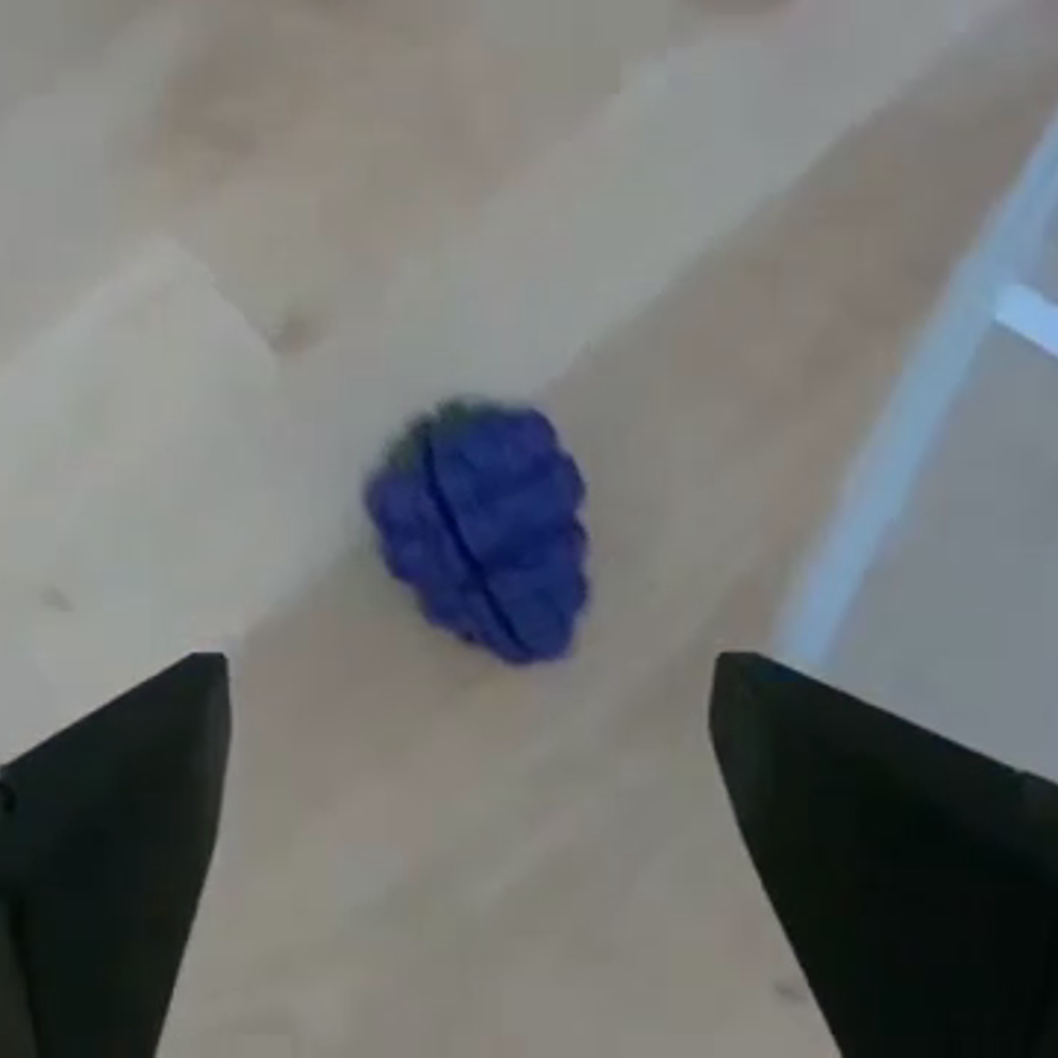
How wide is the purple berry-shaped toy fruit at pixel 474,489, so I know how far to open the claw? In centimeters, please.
4.6 cm
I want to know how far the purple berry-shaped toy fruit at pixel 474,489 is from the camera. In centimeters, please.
19.9 cm
